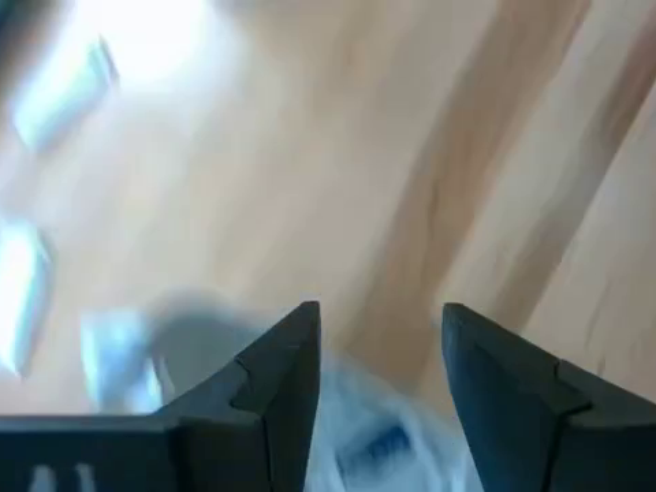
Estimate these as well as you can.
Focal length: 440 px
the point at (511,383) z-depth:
6.9 cm.
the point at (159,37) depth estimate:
29.6 cm.
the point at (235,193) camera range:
26.0 cm.
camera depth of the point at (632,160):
20.3 cm.
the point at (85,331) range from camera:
27.3 cm.
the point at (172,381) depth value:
25.1 cm.
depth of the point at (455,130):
23.0 cm.
